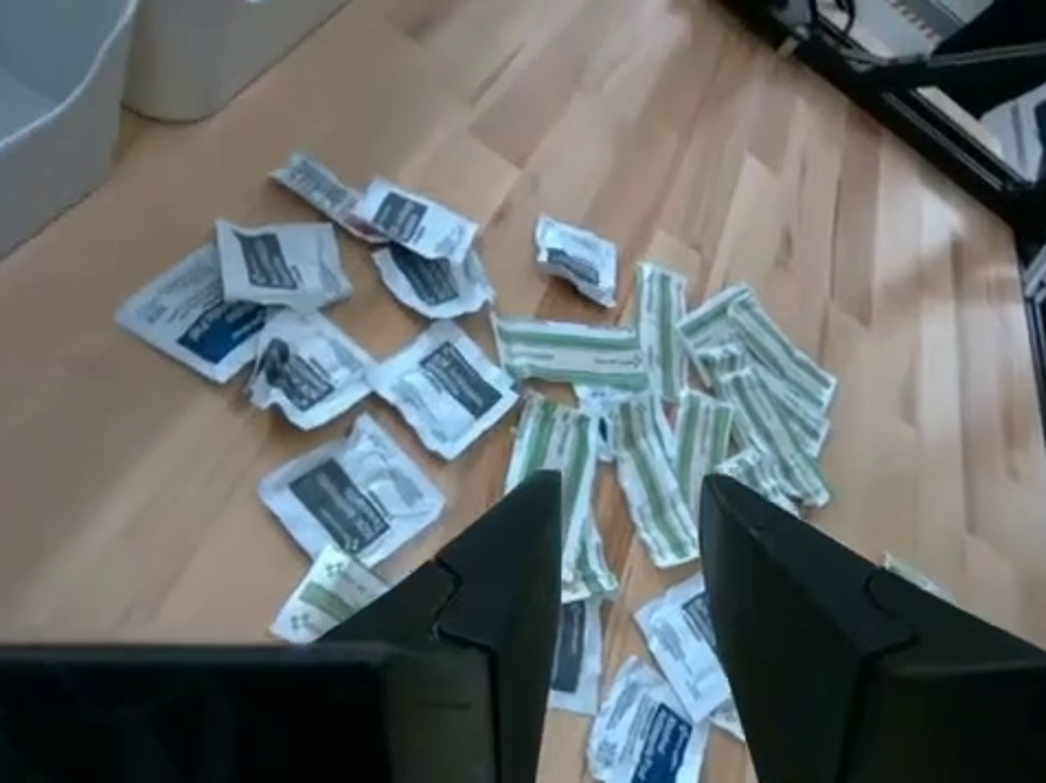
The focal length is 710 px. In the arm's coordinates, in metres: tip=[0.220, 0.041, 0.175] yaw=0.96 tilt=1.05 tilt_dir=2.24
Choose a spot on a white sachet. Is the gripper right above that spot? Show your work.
White sachet: pixel (354, 498)
Going straight down, the gripper lands at: (368, 732)
Offset right in the image ~ -0.020 m
Offset up in the image ~ 0.080 m
Image right, in the arm's axes = (cos(yaw), sin(yaw)) = (cos(0.96), sin(0.96)) = (0.574, 0.819)
Image up, in the arm's axes = (-sin(yaw), cos(yaw)) = (-0.819, 0.574)
Move = offset right * image right + offset up * image up = -0.020 * (0.574, 0.819) + 0.080 * (-0.819, 0.574) = (-0.077, 0.030) m
Target = tip + move = (0.220, 0.041) + (-0.077, 0.030) = (0.143, 0.071) m
Distance to move = sqrt((-0.077)**2 + 0.030**2) = 0.083 m
Lined up (within 0.02 m)? 0.083 >= 0.02, so no
